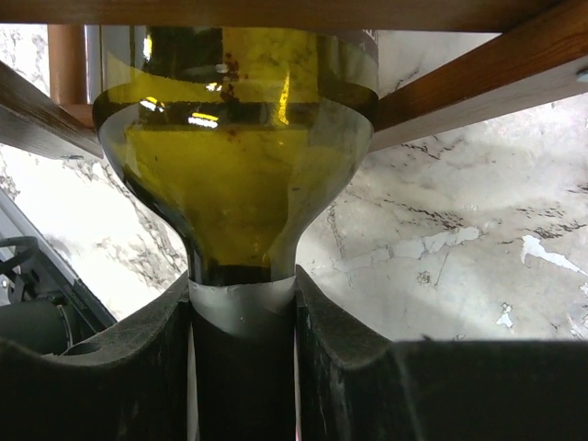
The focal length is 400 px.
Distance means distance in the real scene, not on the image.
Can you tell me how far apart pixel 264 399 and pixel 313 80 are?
81 mm

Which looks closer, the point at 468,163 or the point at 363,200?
the point at 468,163

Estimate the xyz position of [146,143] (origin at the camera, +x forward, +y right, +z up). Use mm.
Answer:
(85, -32, 17)

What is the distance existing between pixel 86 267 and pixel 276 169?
0.871 ft

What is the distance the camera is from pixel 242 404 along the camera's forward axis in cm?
10.3

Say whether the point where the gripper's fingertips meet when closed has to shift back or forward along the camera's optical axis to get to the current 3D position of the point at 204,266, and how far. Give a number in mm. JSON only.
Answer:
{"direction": "back", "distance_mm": 46}

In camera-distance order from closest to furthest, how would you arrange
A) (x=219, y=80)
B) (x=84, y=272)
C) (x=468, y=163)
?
1. (x=219, y=80)
2. (x=468, y=163)
3. (x=84, y=272)

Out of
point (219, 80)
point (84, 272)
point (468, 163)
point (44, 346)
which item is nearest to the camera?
point (219, 80)

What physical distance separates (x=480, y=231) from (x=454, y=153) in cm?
3.0

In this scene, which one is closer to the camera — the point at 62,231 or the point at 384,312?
the point at 384,312

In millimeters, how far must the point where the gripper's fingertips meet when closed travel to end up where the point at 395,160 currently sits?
74

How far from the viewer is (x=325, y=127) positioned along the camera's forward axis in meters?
0.089

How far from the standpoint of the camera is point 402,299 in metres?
0.167

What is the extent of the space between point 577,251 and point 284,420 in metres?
0.108

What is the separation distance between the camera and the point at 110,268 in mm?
279

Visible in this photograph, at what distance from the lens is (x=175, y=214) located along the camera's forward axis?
3.83 inches

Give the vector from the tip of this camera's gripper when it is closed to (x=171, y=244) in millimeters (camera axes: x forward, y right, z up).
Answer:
(94, -60, 5)

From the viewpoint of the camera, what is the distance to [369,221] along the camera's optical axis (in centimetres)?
17.3

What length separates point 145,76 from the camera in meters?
0.081

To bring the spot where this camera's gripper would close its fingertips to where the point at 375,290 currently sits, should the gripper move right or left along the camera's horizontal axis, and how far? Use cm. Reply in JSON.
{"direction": "right", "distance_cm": 5.1}

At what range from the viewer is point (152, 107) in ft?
0.269

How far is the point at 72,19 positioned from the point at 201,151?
0.033 metres

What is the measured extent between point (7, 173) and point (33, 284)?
121 mm

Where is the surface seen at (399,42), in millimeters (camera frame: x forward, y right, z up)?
(161, 41, 71)

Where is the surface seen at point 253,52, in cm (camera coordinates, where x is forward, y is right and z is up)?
(7.9, -0.8, 3.3)

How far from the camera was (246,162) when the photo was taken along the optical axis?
0.280ft

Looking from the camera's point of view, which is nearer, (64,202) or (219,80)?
(219,80)
